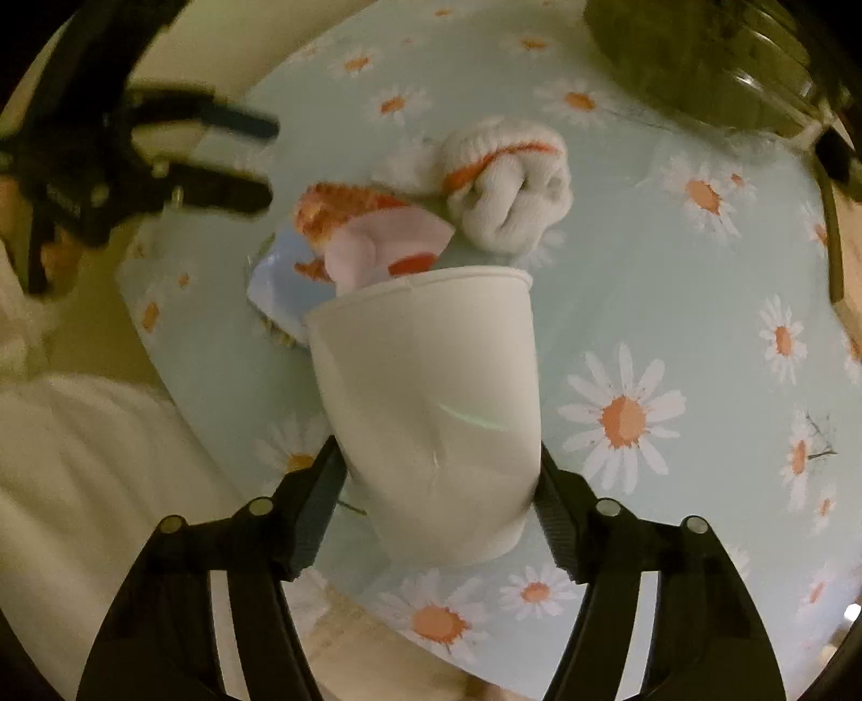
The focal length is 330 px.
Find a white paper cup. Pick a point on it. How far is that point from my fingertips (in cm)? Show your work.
Where the fingertips would meet: pixel (432, 450), depth ≈ 12.9 cm
White paper cup: pixel (431, 410), depth ≈ 8.8 cm
Forward = object depth - fingertip depth = 8.8 - 12.9 = -4.1 cm
Right of the fingertips ≈ 0.0 cm
Down from the fingertips ≈ -2.3 cm
Straight-line distance = √(forward² + right² + down²) = √((-4.1)² + 0.0² + (-2.3)²) = 4.7 cm
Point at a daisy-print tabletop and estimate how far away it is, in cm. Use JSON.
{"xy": [674, 281], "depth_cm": 13.3}
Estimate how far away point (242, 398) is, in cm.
16.8
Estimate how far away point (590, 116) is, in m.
0.156
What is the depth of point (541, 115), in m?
0.162
